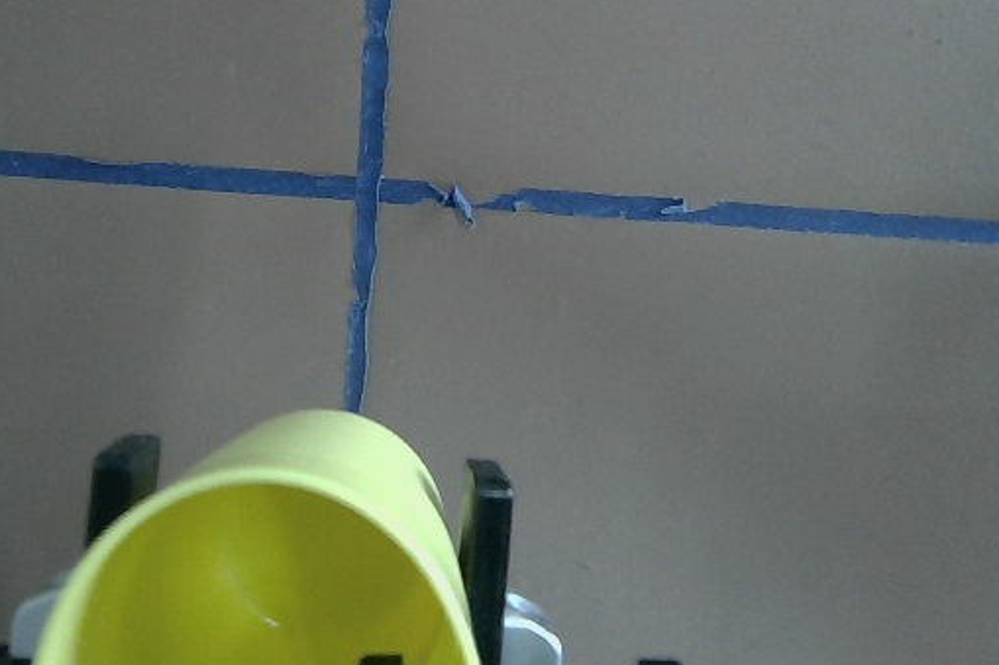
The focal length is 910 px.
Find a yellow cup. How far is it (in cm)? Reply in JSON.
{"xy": [295, 560], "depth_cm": 20.2}
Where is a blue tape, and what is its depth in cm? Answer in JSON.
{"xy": [377, 4], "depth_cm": 33.6}
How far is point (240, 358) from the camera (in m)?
0.371
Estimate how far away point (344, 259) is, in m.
0.361
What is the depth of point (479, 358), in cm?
37.4
